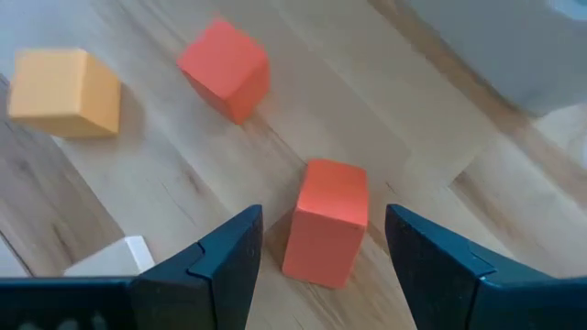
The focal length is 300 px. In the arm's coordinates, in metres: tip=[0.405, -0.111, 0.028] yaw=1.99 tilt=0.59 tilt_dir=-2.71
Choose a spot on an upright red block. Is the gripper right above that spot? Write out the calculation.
Upright red block: pixel (326, 225)
Spot straight below the gripper: (326, 218)
Gap right in the image ≈ 0.000 m
Gap up in the image ≈ -0.002 m
Image right, in the arm's axes = (cos(yaw), sin(yaw)) = (cos(1.99), sin(1.99)) = (-0.407, 0.913)
Image up, in the arm's axes = (-sin(yaw), cos(yaw)) = (-0.913, -0.407)
Move = gap right * image right + gap up * image up = 0.000 * (-0.407, 0.913) + (-0.002) * (-0.913, -0.407) = (0.002, 0.001) m
New position = tip + move = (0.405, -0.111) + (0.002, 0.001) = (0.407, -0.110) m
Distance to move = sqrt(0.002^2 + 0.001^2) = 0.002 m
Lined up (within 0.02 m)? 0.002 < 0.02, so yes
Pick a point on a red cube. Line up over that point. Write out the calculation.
Red cube: pixel (225, 67)
Spot straight below the gripper: (326, 218)
Gap right in the image ≈ -0.043 m
Gap up in the image ≈ 0.064 m
Image right, in the arm's axes = (cos(yaw), sin(yaw)) = (cos(1.99), sin(1.99)) = (-0.407, 0.913)
Image up, in the arm's axes = (-sin(yaw), cos(yaw)) = (-0.913, -0.407)
Move = gap right * image right + gap up * image up = -0.043 * (-0.407, 0.913) + 0.064 * (-0.913, -0.407) = (-0.041, -0.065) m
New position = tip + move = (0.405, -0.111) + (-0.041, -0.065) = (0.364, -0.176) m
Distance to move = sqrt((-0.041)^2 + (-0.065)^2) = 0.077 m
Lined up already (within 0.02 m)? 0.077 >= 0.02, so no
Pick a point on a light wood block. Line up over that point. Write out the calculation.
Light wood block: pixel (113, 257)
Spot straight below the gripper: (326, 218)
Gap right in the image ≈ -0.091 m
Gap up in the image ≈ -0.016 m
Image right, in the arm's axes = (cos(yaw), sin(yaw)) = (cos(1.99), sin(1.99)) = (-0.407, 0.913)
Image up, in the arm's axes = (-sin(yaw), cos(yaw)) = (-0.913, -0.407)
Move = gap right * image right + gap up * image up = -0.091 * (-0.407, 0.913) + (-0.016) * (-0.913, -0.407) = (0.052, -0.077) m
New position = tip + move = (0.405, -0.111) + (0.052, -0.077) = (0.457, -0.188) m
Distance to move = sqrt(0.052^2 + (-0.077)^2) = 0.093 m
Lined up already (within 0.02 m)? 0.093 >= 0.02, so no
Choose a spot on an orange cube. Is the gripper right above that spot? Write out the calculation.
Orange cube: pixel (63, 92)
Spot straight below the gripper: (326, 218)
Gap right in the image ≈ -0.110 m
Gap up in the image ≈ 0.052 m
Image right, in the arm's axes = (cos(yaw), sin(yaw)) = (cos(1.99), sin(1.99)) = (-0.407, 0.913)
Image up, in the arm's axes = (-sin(yaw), cos(yaw)) = (-0.913, -0.407)
Move = gap right * image right + gap up * image up = -0.110 * (-0.407, 0.913) + 0.052 * (-0.913, -0.407) = (-0.003, -0.122) m
New position = tip + move = (0.405, -0.111) + (-0.003, -0.122) = (0.402, -0.233) m
Distance to move = sqrt((-0.003)^2 + (-0.122)^2) = 0.122 m
Lined up (within 0.02 m)? 0.122 >= 0.02, so no
